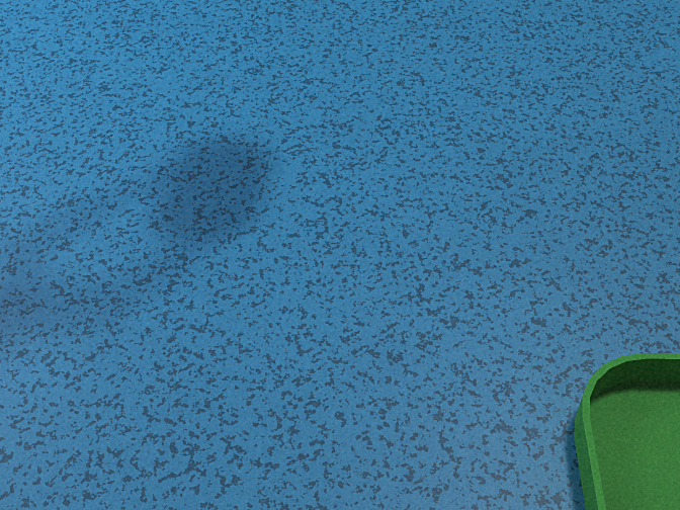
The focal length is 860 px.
1. how far away is the surface at column 256, row 375 from the surface at column 333, row 352
Round it. Reply in plain English.
Looks like 6 cm.
2. Looking at this photo, what's the depth of the surface at column 395, row 293? Round it. Reply in plain English.
I'd estimate 68 cm.
3. what is distance of the surface at column 103, row 77 to the camera
Round it. Reply in plain English.
About 88 cm from the camera.
4. Of the surface at column 256, row 375 and the surface at column 488, row 25, which is a longer way from the camera? Reply in plain English.
It's the surface at column 488, row 25.
5. How far does the surface at column 600, row 456 lie from the point of view of this shot? Round it. Reply in plain English.
I'd estimate 58 cm.
6. What's the distance from my viewpoint to the surface at column 333, row 352? Round it. Reply in plain English.
Looks like 64 cm.
